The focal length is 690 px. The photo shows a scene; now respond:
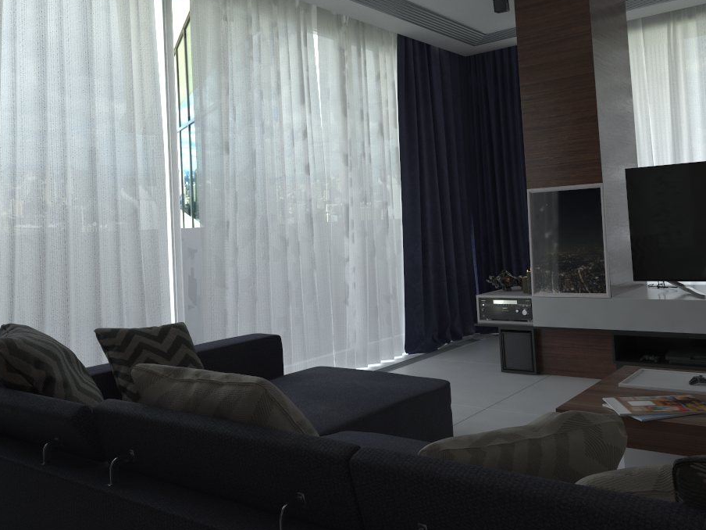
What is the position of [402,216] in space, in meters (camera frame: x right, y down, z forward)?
(0.39, -0.38, 5.45)

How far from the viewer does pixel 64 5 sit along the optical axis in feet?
10.9

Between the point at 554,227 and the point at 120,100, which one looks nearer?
the point at 120,100

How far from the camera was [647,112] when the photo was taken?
542 cm

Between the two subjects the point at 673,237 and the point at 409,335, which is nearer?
the point at 673,237

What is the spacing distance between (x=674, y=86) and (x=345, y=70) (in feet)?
8.47

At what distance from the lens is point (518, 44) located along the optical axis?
4471mm

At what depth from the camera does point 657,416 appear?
2.29m

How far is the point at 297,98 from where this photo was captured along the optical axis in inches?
177

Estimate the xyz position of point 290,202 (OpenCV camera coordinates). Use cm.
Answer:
(-40, -41, 448)

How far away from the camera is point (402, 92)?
5.46 meters

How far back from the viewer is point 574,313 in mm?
4350

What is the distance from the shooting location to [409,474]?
3.91 ft

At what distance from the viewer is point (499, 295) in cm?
472

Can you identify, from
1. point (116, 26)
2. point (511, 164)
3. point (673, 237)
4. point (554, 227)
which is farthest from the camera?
point (511, 164)

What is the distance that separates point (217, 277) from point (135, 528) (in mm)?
2483

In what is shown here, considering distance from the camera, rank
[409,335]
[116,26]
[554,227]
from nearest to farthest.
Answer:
[116,26], [554,227], [409,335]

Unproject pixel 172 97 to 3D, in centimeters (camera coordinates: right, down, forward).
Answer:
(-103, -96, 388)

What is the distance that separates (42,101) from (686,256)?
3628mm

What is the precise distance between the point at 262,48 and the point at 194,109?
757 mm

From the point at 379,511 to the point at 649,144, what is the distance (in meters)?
4.97

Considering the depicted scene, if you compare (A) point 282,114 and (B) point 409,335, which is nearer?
(A) point 282,114

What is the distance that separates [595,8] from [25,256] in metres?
3.60
